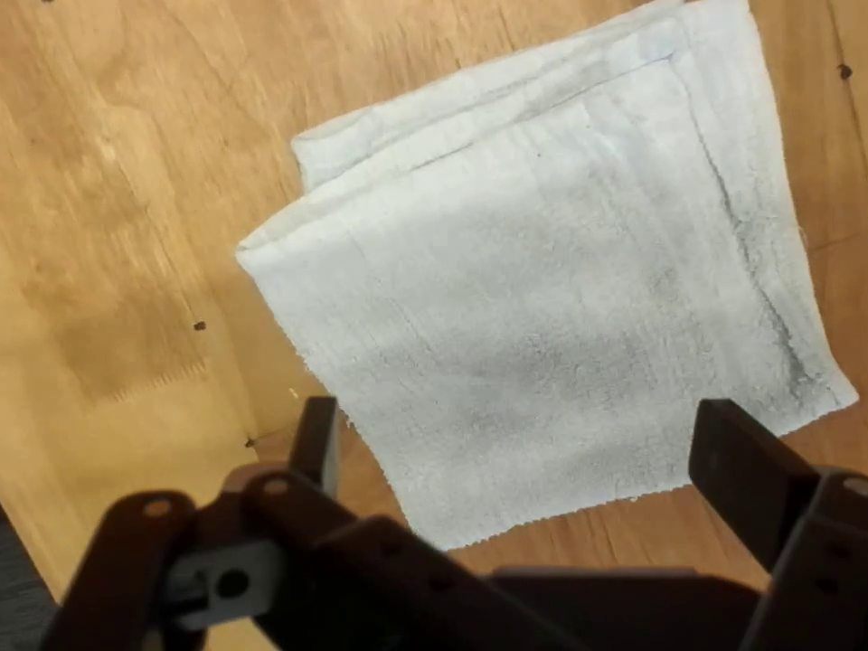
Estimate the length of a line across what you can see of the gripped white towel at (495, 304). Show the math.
Physical span ~ 22.0 cm
Endpoints: (312, 370), (791, 199)
Apparent span = sqrt((791 - 312)**2 + (370 - 199)**2) = 509 px
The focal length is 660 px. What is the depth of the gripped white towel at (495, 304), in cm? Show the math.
Depth = focal length * physical span / apparent span = 660 * 22.0 / 509 = 28.5 cm
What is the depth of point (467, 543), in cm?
32.6
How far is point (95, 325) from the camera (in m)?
0.326
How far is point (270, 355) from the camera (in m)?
0.322
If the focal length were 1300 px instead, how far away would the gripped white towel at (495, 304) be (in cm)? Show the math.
Depth = focal length * physical span / apparent span = 1300 * 22.0 / 509 = 56.2 cm
